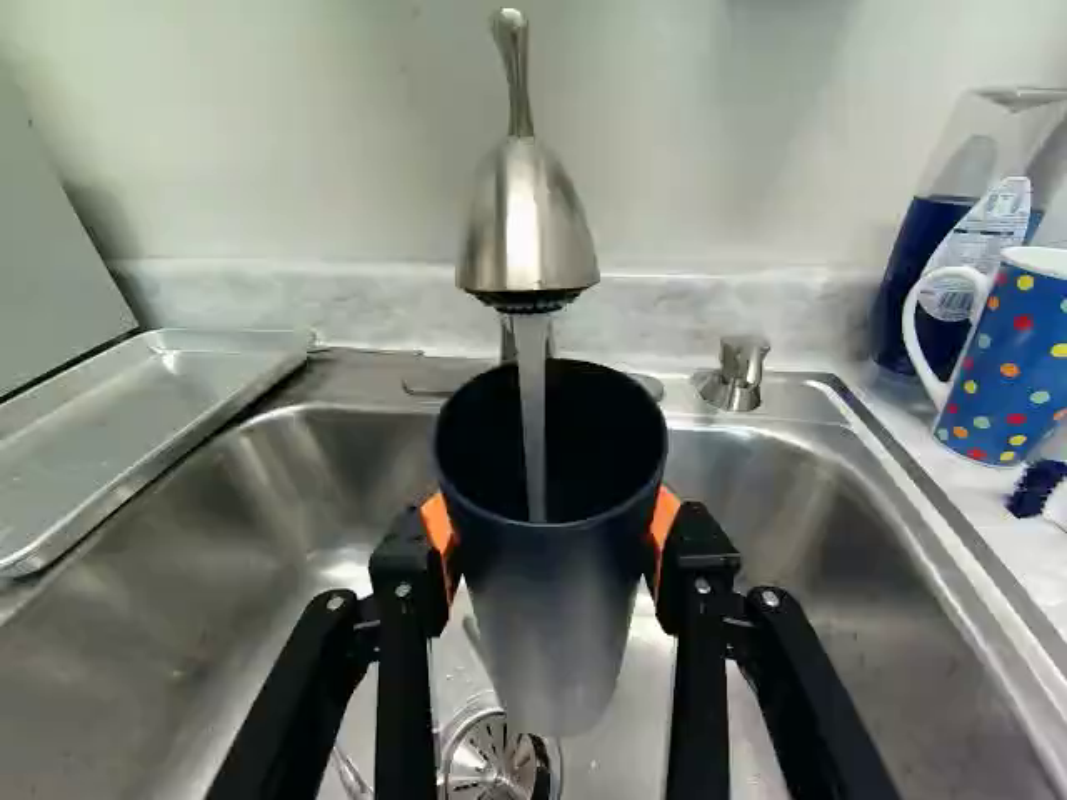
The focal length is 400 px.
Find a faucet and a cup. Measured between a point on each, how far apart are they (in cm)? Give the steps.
Faucet: at (727, 387), depth ≈ 37.6 cm
Cup: at (1002, 399), depth ≈ 28.2 cm
Difference in the image plane ≈ 16.3 cm
Depth difference = 37.6 − 28.2 = 9.4 cm
Distance = √(difference in the image plane² + depth difference²) = √(16.3² + 9.4²) = 18.8 cm
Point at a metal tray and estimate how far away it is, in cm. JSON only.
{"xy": [139, 412], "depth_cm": 39.1}
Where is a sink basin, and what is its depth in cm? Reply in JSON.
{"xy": [139, 649], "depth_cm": 28.3}
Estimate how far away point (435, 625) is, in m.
0.13
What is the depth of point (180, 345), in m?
0.48
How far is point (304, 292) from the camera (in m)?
0.46
